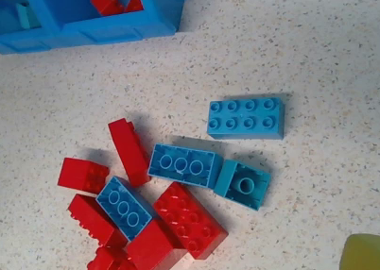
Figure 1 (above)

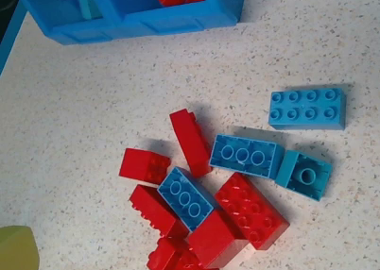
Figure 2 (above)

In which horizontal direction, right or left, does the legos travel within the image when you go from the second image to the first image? Left
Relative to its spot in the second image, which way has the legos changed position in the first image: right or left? Left
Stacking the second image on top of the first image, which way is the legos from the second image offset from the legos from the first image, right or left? Right
